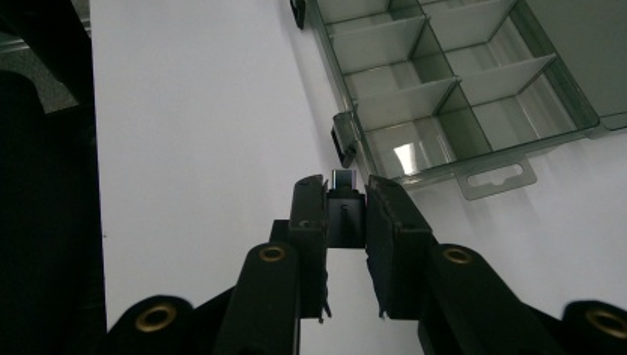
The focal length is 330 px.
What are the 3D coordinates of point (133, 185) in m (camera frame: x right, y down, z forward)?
(-0.117, 0.005, 0.211)

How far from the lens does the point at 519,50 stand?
23.7 centimetres

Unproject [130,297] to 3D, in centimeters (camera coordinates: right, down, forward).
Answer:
(-10.7, 7.0, 18.9)

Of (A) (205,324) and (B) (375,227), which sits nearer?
(A) (205,324)

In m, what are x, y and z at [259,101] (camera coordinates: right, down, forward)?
(-0.038, -0.054, 0.232)

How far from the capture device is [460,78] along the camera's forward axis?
187mm

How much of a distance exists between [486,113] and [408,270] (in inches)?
7.58

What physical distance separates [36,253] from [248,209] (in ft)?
0.463

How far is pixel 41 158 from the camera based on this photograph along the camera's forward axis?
0.230m

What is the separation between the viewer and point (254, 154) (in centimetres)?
21.9

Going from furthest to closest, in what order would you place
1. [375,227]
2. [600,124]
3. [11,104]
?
[11,104] > [600,124] > [375,227]

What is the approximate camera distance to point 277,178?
21.3 centimetres

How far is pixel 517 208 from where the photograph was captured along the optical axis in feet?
0.679

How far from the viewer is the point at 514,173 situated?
0.572 ft

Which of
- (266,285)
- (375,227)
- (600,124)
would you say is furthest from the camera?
(600,124)

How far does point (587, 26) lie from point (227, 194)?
0.967 ft

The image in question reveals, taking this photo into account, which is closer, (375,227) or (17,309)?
(375,227)

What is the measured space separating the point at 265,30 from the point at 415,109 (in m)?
0.132

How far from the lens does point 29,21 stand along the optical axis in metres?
0.342

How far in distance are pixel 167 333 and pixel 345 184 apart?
2.91 inches

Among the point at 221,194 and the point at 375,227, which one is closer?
the point at 375,227

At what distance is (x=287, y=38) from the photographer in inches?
9.86

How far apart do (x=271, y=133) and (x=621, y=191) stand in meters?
0.231
